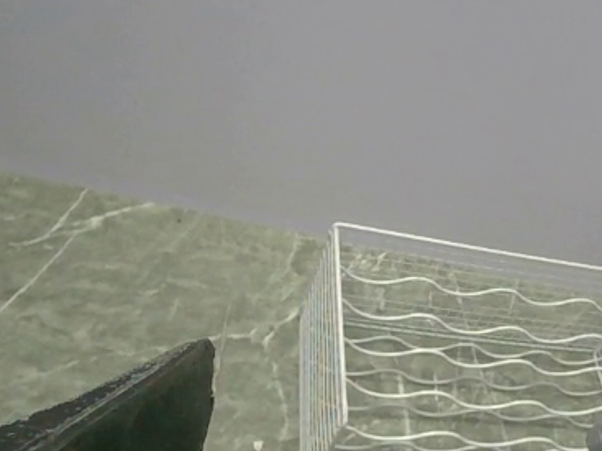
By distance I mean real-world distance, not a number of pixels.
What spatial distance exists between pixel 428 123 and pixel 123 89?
296 millimetres

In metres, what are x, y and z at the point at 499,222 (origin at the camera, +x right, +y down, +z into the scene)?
(0.233, -0.005, 0.810)

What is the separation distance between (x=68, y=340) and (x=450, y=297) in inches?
16.08

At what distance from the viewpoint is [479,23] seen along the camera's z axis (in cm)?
63.7

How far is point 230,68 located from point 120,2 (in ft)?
0.345

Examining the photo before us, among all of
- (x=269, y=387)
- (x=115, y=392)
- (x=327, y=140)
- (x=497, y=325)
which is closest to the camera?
(x=115, y=392)

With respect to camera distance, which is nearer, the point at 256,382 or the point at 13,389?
the point at 13,389

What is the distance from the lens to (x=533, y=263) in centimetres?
69.4

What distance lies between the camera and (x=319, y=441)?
23.25 inches

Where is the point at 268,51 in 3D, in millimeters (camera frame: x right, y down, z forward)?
(-26, -160, 685)

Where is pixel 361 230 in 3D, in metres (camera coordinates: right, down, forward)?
(0.062, 0.005, 0.712)

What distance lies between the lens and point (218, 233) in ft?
2.677

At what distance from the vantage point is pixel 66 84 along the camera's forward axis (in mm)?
737

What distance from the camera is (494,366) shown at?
0.768 meters

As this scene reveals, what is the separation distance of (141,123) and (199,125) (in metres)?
0.056

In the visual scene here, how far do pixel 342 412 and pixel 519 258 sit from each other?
0.309 meters

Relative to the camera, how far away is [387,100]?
2.323 feet

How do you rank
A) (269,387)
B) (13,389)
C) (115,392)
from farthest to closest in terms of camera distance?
(269,387) → (13,389) → (115,392)

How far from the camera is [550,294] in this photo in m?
0.868

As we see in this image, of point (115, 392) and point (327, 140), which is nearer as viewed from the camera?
point (115, 392)

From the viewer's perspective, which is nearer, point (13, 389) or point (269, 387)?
point (13, 389)

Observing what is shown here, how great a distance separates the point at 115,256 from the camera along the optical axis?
30.12 inches

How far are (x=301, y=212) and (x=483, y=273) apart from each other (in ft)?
0.785
